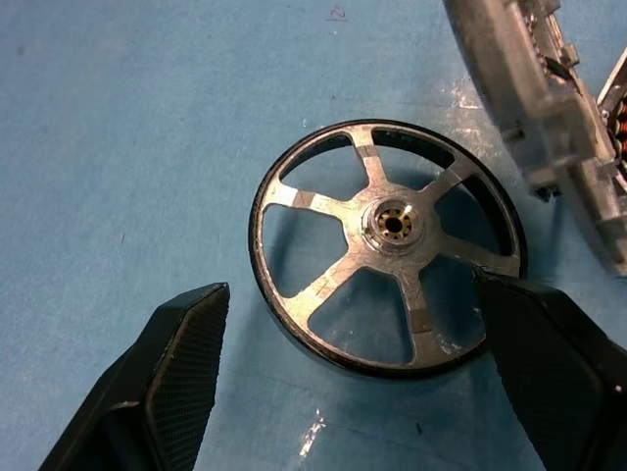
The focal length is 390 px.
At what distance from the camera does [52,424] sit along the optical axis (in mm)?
143

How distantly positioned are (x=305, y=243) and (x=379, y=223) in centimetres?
3.4

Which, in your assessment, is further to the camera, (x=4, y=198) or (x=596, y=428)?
(x=4, y=198)

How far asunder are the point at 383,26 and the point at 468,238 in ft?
0.37

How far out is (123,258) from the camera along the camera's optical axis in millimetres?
162

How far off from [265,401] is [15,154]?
18.6 centimetres

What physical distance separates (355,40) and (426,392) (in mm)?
157

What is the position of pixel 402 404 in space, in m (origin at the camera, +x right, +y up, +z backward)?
(0.027, -0.052, -0.123)

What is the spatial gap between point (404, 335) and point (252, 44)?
15.9 cm

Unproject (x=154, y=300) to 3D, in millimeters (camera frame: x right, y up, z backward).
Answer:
(-64, -24, -152)

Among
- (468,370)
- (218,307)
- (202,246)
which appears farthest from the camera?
(202,246)

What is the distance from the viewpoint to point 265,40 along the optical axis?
0.636 ft

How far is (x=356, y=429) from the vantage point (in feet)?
0.40

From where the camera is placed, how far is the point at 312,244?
14.7 centimetres

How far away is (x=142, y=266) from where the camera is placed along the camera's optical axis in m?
0.16

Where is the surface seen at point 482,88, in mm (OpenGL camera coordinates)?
(34, 31, -78)

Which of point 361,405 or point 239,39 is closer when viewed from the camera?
point 361,405

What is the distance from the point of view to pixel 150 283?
155mm

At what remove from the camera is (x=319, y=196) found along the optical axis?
130 mm

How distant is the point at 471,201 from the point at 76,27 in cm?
24.6

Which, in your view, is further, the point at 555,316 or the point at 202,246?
the point at 202,246

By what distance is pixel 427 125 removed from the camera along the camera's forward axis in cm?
16.0

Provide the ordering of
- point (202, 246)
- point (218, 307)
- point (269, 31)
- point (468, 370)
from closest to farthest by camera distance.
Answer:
1. point (218, 307)
2. point (468, 370)
3. point (202, 246)
4. point (269, 31)
